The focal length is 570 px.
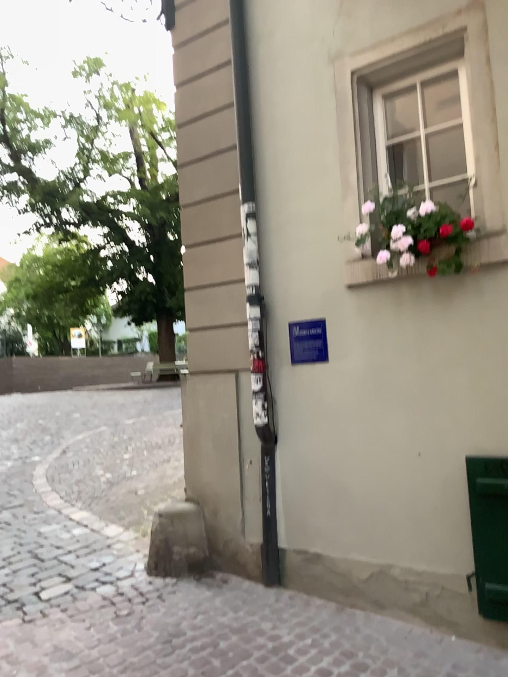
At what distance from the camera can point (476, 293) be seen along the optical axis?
3049 millimetres

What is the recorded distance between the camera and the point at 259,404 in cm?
370

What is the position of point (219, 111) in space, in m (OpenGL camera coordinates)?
(-0.26, 1.62, -4.07)

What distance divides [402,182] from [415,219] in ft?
1.97

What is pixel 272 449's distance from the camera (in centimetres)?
370

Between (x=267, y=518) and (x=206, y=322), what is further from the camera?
(x=206, y=322)

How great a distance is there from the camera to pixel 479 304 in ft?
9.96

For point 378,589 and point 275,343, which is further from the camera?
point 275,343

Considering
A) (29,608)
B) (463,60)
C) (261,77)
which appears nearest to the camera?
(463,60)

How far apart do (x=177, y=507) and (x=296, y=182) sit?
8.05ft

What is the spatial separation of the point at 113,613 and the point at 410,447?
1.99 meters

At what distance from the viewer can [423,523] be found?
3.17 m

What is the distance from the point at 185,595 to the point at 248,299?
1941 mm

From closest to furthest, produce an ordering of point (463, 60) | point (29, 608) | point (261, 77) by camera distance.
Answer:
point (463, 60) < point (29, 608) < point (261, 77)

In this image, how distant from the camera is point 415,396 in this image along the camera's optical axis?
3223 millimetres

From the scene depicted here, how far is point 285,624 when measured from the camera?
3.16m

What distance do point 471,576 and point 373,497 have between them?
65 cm

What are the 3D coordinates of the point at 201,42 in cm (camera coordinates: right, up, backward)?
(-40, 216, -415)

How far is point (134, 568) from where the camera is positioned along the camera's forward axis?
394 cm

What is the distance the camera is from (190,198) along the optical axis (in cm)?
424

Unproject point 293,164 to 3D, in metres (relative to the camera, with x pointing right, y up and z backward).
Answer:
(0.26, 1.14, -3.74)

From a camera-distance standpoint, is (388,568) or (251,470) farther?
(251,470)

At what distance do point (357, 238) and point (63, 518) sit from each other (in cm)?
344
